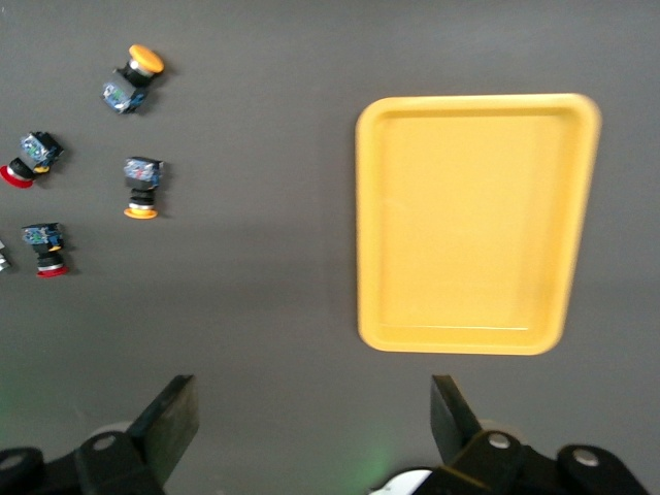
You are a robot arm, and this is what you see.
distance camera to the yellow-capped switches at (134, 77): 18.8 in.
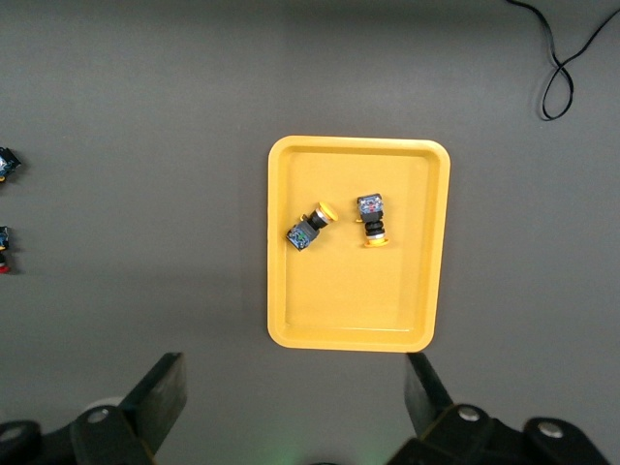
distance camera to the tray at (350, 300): 24.4 in.
